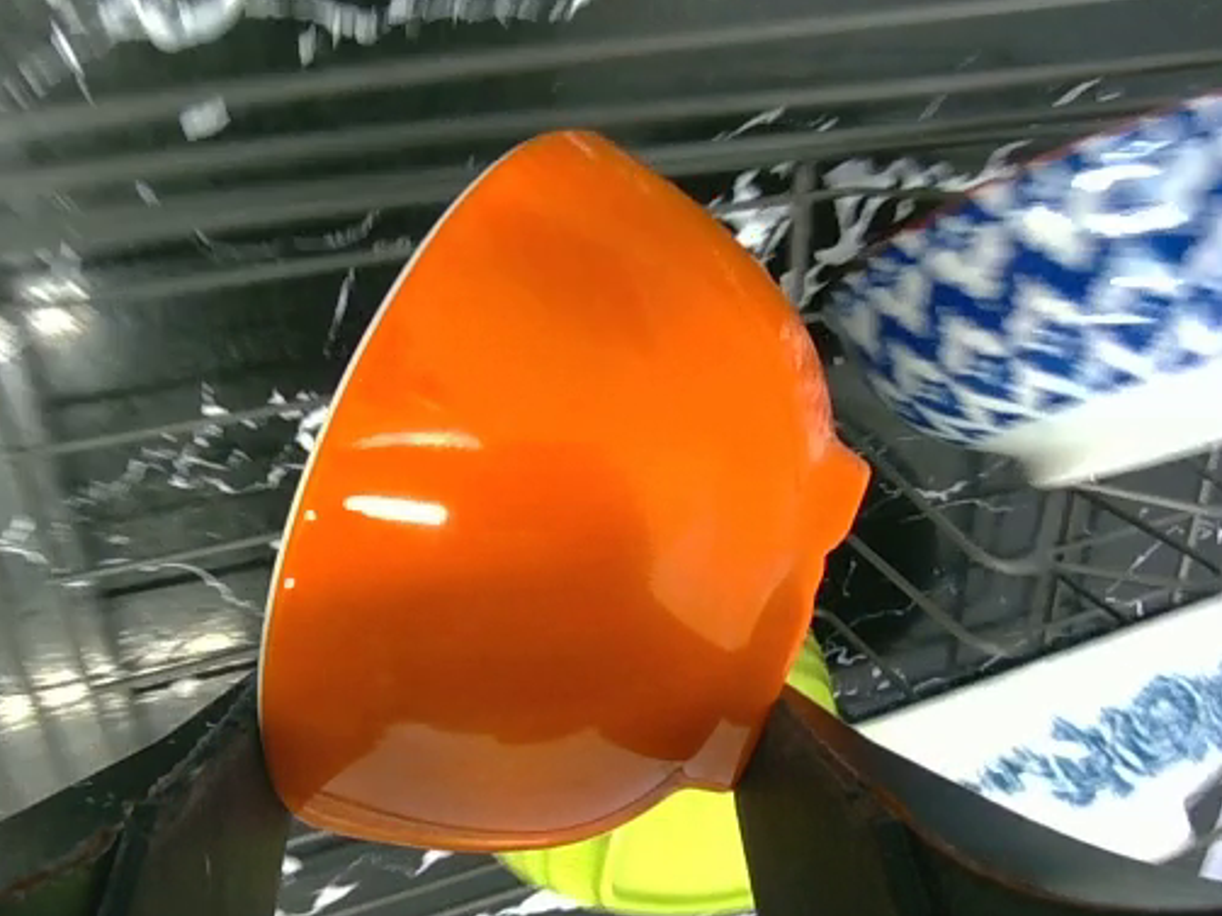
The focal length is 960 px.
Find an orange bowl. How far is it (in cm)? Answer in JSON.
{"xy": [579, 494], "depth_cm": 10.4}
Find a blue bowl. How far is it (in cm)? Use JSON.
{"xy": [1087, 324], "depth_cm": 18.2}
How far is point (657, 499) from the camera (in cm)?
10.6
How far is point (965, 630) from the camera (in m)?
0.35
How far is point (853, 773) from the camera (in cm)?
9.7
